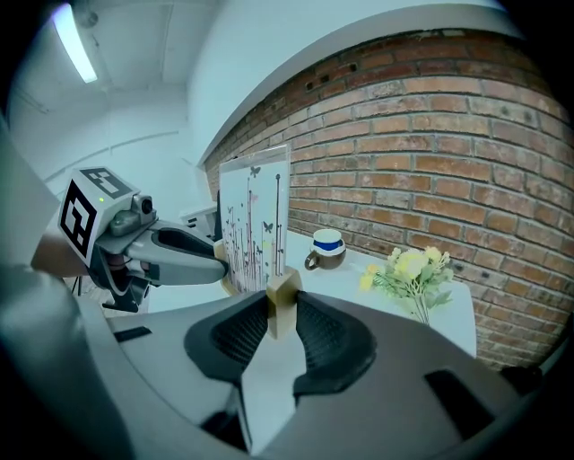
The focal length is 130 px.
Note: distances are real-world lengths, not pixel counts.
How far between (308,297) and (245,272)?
0.062 m

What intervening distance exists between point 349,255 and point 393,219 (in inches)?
7.71

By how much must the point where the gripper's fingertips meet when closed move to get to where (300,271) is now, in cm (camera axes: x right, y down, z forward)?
(4.5, 7.2, 26.0)

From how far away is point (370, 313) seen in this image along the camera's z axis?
0.064 metres

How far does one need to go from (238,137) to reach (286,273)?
120.2cm

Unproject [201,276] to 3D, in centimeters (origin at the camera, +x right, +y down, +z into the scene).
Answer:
(-8.3, 4.8, 11.6)

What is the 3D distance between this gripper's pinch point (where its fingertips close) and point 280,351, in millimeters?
171

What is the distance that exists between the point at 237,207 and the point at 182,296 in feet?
1.249

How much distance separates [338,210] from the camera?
0.537m

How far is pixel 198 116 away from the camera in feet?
4.055

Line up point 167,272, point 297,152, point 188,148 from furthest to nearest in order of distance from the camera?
point 188,148, point 297,152, point 167,272

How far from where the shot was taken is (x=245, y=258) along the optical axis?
0.117 m

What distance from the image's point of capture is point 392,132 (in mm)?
294

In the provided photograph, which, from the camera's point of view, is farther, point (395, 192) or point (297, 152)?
point (297, 152)

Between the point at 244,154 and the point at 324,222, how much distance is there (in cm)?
81.1

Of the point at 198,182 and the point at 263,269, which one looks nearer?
the point at 263,269

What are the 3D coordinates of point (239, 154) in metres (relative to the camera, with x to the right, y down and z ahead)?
(-0.383, -0.601, 1.009)

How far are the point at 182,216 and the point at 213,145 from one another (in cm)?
99.6

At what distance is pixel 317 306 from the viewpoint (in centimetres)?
8.0

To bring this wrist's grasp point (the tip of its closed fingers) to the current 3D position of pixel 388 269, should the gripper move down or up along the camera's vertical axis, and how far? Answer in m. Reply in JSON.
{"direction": "down", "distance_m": 0.043}

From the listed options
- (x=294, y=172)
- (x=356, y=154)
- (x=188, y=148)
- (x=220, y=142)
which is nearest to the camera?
(x=356, y=154)

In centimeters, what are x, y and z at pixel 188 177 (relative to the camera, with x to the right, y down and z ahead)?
(-175.9, -89.5, 206.1)

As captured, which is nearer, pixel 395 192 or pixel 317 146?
pixel 395 192

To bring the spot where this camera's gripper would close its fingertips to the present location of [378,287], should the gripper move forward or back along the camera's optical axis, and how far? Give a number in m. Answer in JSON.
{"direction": "forward", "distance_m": 0.147}

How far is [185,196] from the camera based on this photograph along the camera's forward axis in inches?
82.33

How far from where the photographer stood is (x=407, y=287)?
20.0 centimetres

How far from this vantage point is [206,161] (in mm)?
1918
